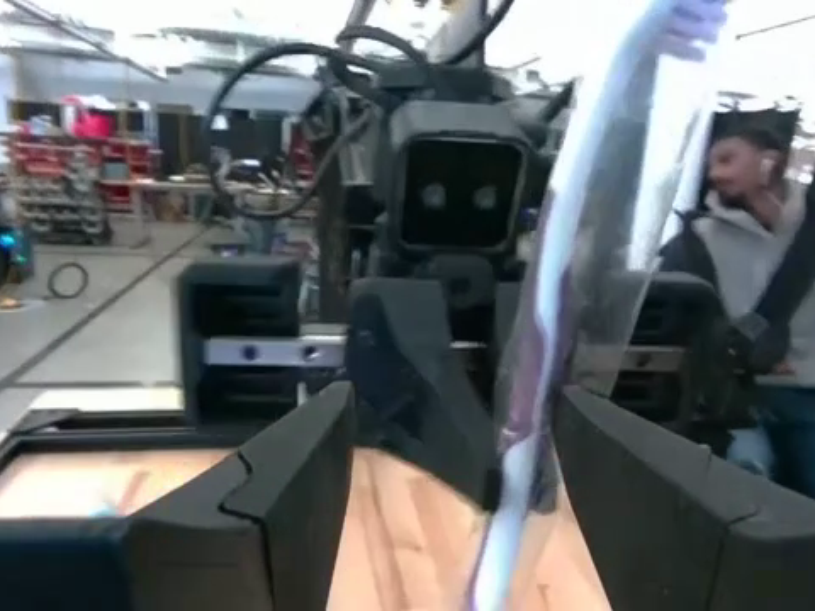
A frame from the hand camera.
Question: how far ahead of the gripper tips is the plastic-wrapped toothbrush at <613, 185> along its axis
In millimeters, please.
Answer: about 12 millimetres

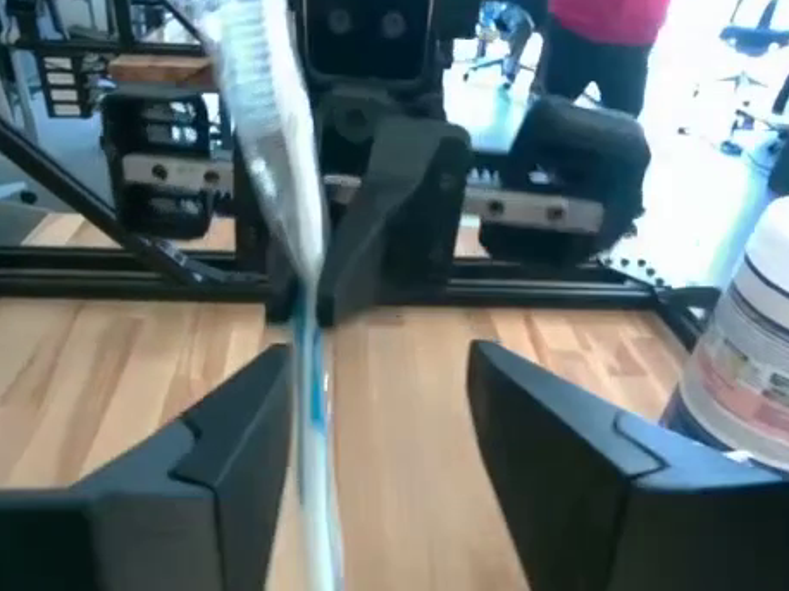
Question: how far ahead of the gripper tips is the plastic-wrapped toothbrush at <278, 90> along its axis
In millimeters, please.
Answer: about 31 millimetres

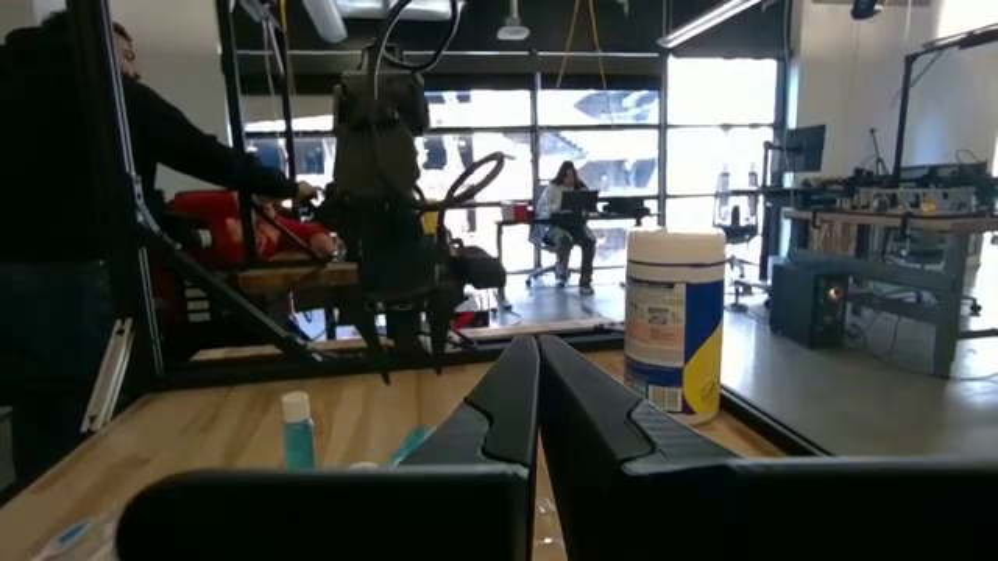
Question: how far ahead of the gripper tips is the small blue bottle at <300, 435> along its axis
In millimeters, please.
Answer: about 271 millimetres

